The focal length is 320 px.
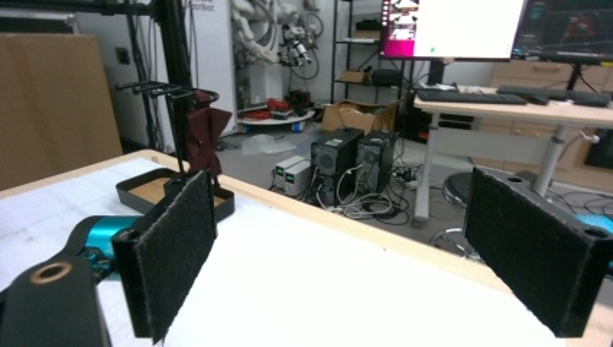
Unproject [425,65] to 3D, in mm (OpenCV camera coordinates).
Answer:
(1151, -1032, 3016)

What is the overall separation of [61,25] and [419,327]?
252.7 centimetres

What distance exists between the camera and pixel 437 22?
1.510 metres

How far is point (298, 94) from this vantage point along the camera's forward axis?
3515 millimetres

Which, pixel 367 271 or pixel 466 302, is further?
pixel 367 271

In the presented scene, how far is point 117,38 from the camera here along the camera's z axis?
6.944 feet

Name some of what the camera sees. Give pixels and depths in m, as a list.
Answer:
- tray (153, 190): 0.559 m

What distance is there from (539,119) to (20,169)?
242.5cm

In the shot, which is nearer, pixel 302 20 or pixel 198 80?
pixel 198 80

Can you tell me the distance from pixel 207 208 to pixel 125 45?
2.494m

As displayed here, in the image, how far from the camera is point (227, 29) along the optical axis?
8.595 ft

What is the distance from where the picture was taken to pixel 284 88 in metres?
3.673

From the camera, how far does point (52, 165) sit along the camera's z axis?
1727 millimetres

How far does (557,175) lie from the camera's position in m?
2.213

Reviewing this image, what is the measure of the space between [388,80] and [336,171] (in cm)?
161.1

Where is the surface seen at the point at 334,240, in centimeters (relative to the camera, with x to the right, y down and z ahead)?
(4.0, 9.6, 44.5)

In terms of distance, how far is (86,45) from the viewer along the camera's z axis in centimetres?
169.8

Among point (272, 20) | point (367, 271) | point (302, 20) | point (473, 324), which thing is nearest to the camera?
point (473, 324)
